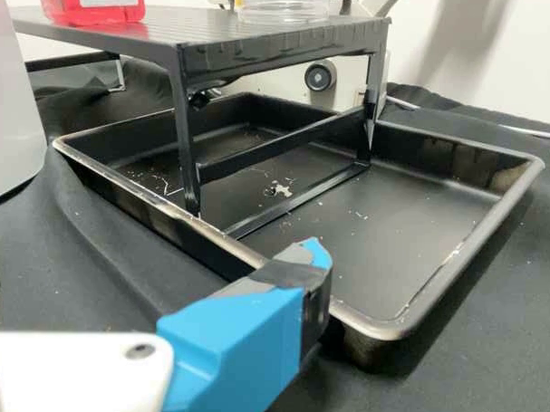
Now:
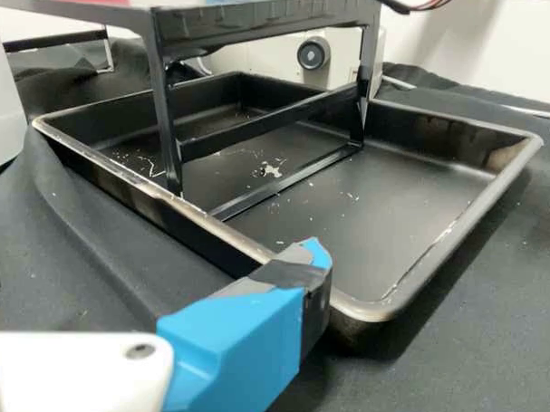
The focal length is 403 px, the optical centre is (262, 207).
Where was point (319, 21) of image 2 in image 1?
[329, 50]
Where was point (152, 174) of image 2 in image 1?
[167, 192]
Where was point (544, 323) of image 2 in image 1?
[548, 341]
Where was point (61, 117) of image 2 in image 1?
[80, 138]
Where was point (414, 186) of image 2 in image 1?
[420, 206]
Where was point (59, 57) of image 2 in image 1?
[72, 76]
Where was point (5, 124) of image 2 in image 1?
[26, 144]
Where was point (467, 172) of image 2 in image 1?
[471, 192]
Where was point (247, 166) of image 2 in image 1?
[259, 185]
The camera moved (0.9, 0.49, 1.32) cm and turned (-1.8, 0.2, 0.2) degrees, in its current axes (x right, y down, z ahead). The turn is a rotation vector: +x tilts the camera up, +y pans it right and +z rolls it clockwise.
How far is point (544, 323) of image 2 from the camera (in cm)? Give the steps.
Match in image 1: (548, 341)
Lens distortion: too large to triangulate
Depth by eye ≈ 23.1 cm
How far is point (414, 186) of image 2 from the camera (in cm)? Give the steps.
Match in image 1: (420, 206)
Lens distortion: small
Without the rotation = (420, 206) rotated by (1.8, -0.2, -0.2) degrees = (418, 193)
Parallax in y = 193 − 186 = 7 px, too small to triangulate
Depth by eye ≈ 36.6 cm
